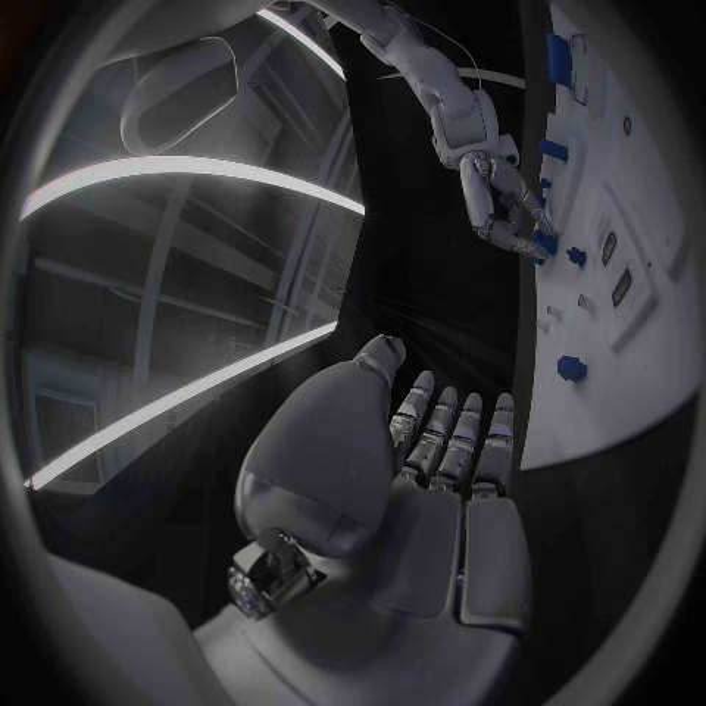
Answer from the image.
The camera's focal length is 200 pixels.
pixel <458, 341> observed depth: 1.16 meters
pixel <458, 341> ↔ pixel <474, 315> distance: 0.18 meters
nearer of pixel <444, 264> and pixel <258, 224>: pixel <444, 264>
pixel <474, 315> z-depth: 1.15 meters
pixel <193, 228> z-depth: 1.37 meters
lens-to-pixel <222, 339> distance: 1.88 meters
